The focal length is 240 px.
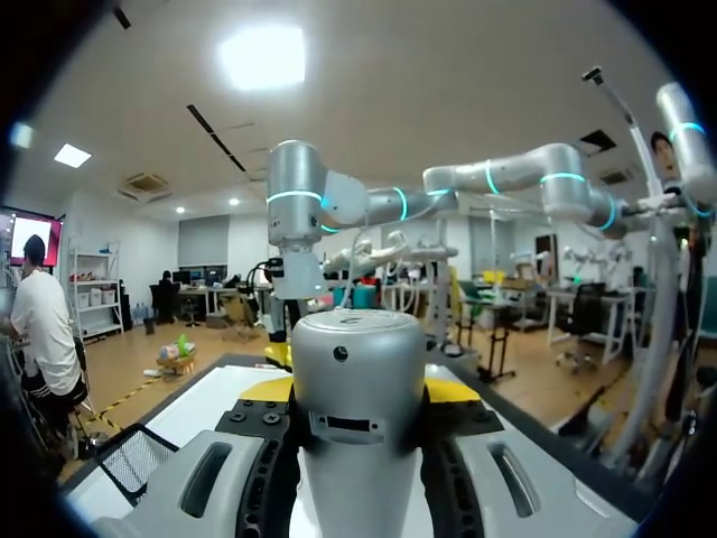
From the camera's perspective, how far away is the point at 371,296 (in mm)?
1615

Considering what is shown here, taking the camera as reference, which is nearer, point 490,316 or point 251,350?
point 251,350

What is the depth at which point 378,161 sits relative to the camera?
125.66 inches

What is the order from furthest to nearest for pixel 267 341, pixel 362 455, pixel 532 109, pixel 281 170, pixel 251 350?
pixel 267 341
pixel 251 350
pixel 532 109
pixel 281 170
pixel 362 455

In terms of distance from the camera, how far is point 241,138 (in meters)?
2.184

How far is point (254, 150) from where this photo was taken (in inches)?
100.41

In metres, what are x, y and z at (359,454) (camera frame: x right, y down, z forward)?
(-0.002, 0.061, 0.066)

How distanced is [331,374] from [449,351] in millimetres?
2084

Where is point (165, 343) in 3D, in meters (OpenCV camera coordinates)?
(-3.026, 1.006, 2.561)

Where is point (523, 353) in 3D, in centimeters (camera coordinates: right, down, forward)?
(194.4, 92.9, 231.5)

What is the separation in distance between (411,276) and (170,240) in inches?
224.89

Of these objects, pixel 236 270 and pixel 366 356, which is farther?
pixel 236 270

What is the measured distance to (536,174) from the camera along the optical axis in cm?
42.0

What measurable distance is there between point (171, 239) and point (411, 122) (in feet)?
18.229

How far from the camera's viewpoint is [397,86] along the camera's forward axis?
5.236 ft

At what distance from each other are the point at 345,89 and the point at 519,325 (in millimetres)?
4108

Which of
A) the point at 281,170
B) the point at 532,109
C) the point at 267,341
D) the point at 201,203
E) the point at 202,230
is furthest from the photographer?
the point at 202,230

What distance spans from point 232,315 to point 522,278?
15.979 ft

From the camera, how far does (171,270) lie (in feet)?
13.851

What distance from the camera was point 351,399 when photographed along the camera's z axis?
6.8cm

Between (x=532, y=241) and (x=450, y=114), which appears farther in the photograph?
(x=532, y=241)

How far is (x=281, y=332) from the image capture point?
0.401m

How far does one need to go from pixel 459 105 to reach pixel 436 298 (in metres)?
1.959
